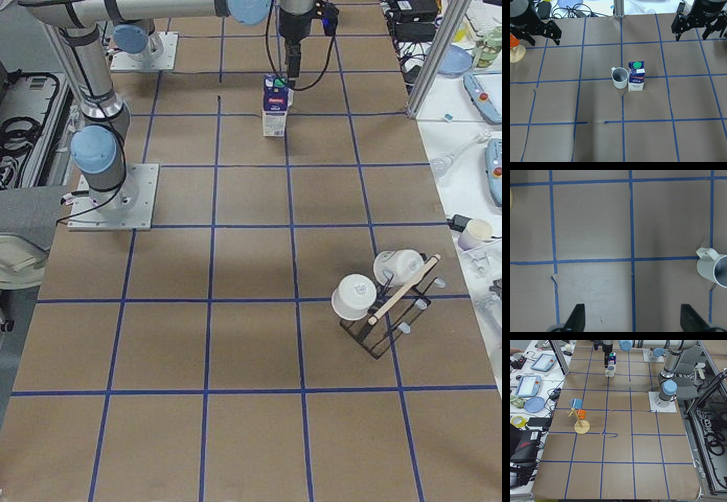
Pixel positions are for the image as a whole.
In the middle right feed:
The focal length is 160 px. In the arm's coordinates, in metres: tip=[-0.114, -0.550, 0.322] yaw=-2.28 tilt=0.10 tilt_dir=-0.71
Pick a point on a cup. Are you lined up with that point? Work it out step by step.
Cup: pixel (713, 269)
Going straight down, the gripper lands at: (624, 268)
Gap right in the image ≈ 0.219 m
Gap up in the image ≈ 0.003 m
Image right, in the arm's axes = (cos(yaw), sin(yaw)) = (cos(-2.28), sin(-2.28)) = (-0.651, -0.759)
Image up, in the arm's axes = (-sin(yaw), cos(yaw)) = (0.759, -0.651)
Move = gap right · image right + gap up · image up = 0.219 · (-0.651, -0.759) + 0.003 · (0.759, -0.651) = (-0.140, -0.168) m
Goal = tip + move = (-0.114, -0.550) + (-0.140, -0.168) = (-0.254, -0.718) m
Length of the move = √((-0.140)² + (-0.168)²) = 0.219 m
Lined up (within 0.02 m)? 0.219 ≥ 0.02, so no
